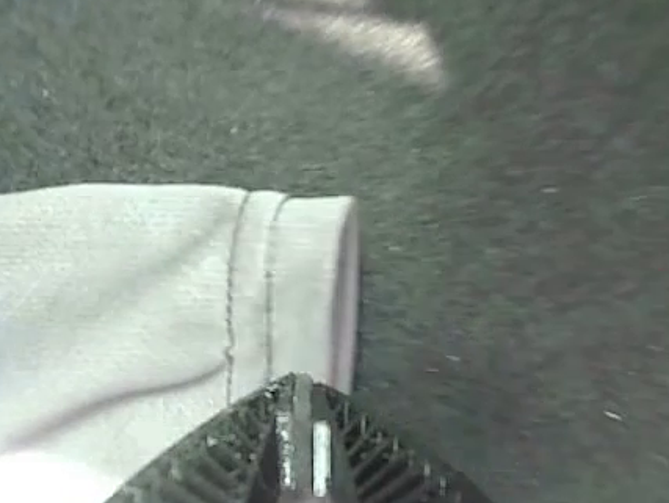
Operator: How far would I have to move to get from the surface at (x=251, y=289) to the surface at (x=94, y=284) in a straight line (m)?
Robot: 0.031 m.
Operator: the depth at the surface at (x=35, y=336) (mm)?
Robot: 139 mm.
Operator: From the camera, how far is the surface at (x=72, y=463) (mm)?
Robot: 142 mm.
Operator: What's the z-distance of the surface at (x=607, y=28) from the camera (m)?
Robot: 0.144 m.
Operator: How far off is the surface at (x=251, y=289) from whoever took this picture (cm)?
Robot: 13.6 cm.
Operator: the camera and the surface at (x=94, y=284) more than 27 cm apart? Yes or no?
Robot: No.
